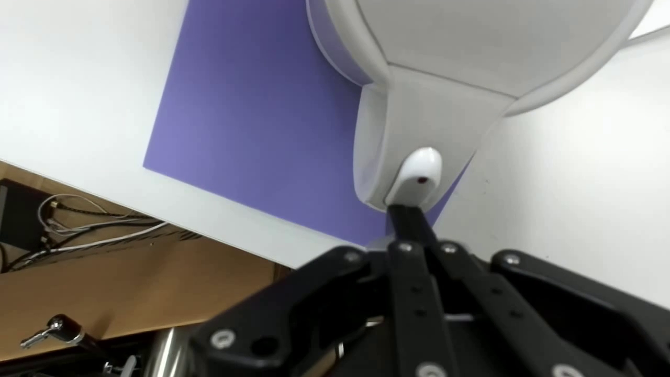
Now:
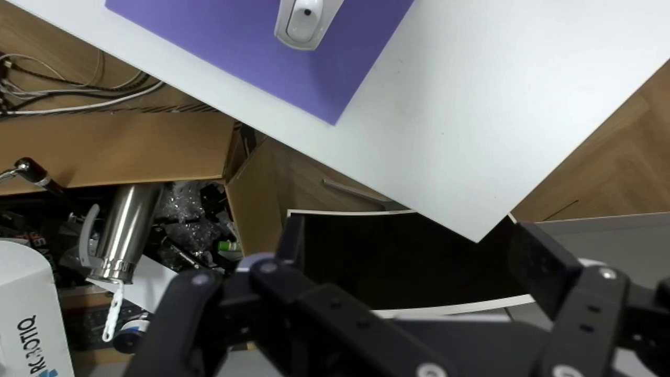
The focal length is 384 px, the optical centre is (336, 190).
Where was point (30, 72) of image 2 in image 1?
[74, 209]
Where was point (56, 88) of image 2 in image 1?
[98, 222]
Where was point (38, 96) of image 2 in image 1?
[80, 231]
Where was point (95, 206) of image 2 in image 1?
[132, 358]
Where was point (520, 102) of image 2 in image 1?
[641, 209]
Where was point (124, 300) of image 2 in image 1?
out of view
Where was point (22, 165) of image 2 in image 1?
[55, 324]
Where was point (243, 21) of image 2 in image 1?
[298, 162]
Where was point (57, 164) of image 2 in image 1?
[91, 312]
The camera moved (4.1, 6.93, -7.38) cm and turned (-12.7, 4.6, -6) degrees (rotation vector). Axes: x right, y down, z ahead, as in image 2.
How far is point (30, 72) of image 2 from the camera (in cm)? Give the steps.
Match in image 1: (74, 209)
Lens distortion: small
Corrected for the turn = (74, 209) rotated by (12.7, -4.6, 6) degrees = (23, 90)
Shift in y = 90 - 72 = 18 px
Pixels from centre = 90 - 190 = -100 px
Depth = (focal length * move down - pixels from centre * move ahead) / shift = (384 * 6.93 - (-100) * (-7.38)) / 18 = (2661.12 - 738) / 18 = 1923.12 / 18 = 106.8 cm
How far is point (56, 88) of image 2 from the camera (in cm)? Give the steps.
Match in image 1: (98, 222)
Lens distortion: small
Corrected for the turn = (98, 222) rotated by (12.7, -4.6, 6) degrees = (52, 107)
Shift in y = 107 - 88 = 19 px
Pixels from centre = 107 - 190 = -83 px
Depth = (focal length * move down - pixels from centre * move ahead) / shift = (384 * 6.93 - (-83) * (-7.38)) / 19 = (2661.12 - 612.54) / 19 = 2048.58 / 19 = 107.8 cm
